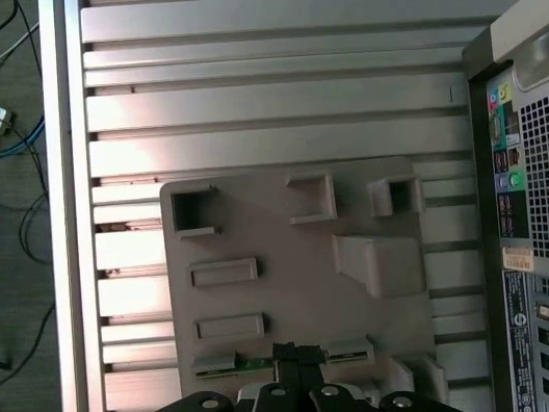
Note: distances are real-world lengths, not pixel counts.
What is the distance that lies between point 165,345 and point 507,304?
28.9 centimetres

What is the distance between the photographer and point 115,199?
1.158 ft

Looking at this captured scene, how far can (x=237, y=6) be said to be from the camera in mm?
361

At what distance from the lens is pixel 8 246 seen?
45.41 inches

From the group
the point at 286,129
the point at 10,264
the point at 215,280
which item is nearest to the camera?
the point at 215,280

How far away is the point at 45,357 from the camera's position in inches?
45.21

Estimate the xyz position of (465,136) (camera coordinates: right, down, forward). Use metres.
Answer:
(0.169, -0.061, 0.364)

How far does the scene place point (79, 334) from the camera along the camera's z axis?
35.0 centimetres

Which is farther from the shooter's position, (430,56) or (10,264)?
(10,264)

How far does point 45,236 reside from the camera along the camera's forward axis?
1.160 m

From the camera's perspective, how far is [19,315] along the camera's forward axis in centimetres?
114.9

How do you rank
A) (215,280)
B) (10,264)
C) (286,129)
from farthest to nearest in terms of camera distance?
(10,264)
(286,129)
(215,280)

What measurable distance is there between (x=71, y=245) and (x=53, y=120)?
0.109m

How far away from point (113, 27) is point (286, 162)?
0.633 feet

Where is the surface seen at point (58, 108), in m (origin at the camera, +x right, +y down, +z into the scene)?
(-0.187, -0.084, 0.353)

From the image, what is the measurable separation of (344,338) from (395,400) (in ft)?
0.788

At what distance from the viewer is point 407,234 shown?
35.4 cm

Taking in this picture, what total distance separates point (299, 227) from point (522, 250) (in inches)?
6.81

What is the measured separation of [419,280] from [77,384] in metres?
0.298

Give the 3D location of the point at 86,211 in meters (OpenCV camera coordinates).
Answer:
(-0.161, 0.005, 0.351)

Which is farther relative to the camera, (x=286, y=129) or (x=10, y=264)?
(x=10, y=264)

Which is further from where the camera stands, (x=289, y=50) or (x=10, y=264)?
(x=10, y=264)

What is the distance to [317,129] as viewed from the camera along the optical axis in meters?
0.360
